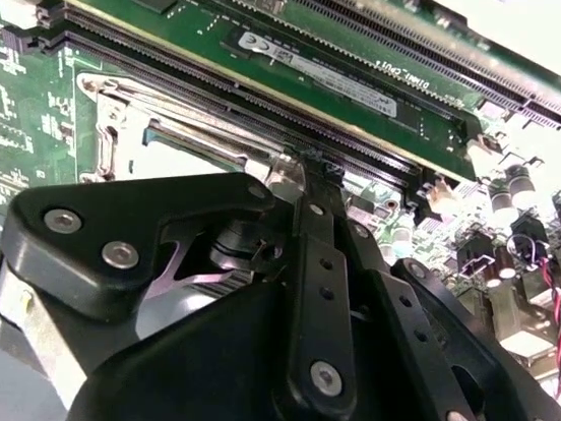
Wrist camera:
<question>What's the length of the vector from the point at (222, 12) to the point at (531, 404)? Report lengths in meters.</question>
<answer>The distance is about 0.123 meters.</answer>
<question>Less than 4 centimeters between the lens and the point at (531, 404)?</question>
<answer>No.</answer>
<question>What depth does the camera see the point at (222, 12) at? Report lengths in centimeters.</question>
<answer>About 11.6 centimeters from the camera.</answer>
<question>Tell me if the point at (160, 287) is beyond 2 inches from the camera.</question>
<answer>Yes.</answer>
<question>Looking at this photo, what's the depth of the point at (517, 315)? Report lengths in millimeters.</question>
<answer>It's about 162 millimeters away.</answer>
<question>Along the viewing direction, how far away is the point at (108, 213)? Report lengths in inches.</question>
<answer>The camera is 3.1 inches from the point at (108, 213).</answer>
